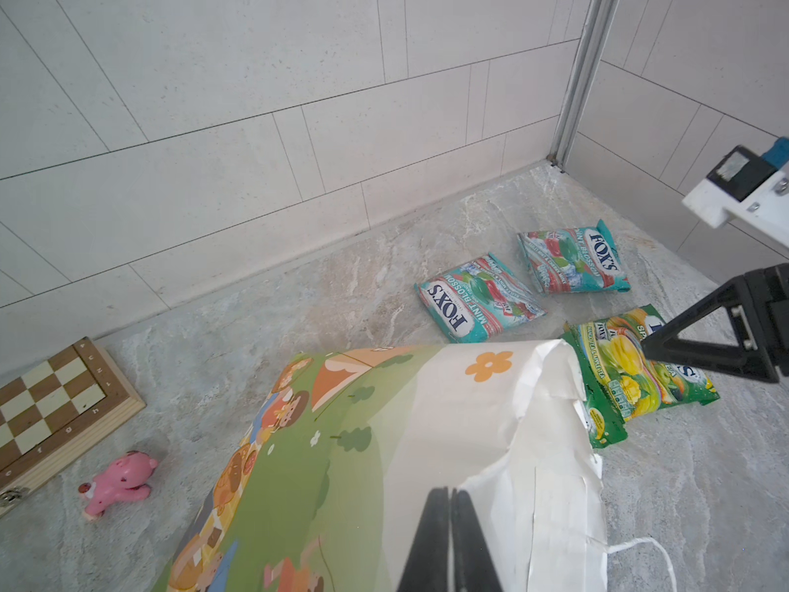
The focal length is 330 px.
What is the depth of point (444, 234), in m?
0.58
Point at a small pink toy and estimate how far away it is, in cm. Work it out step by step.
Position in the image: (119, 484)
Opposite edges: (107, 468), (129, 501)
Size in the image = √((129 − 107)² + (501 − 468)²) = 40 px
Physical size ≈ 3.7 cm
Depth = focal length × physical size / size in the image = 330 × 3.7 / 40 = 30.5 cm
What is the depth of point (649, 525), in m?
0.34
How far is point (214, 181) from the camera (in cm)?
43.1
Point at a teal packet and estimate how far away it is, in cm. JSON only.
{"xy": [477, 301], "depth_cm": 45.2}
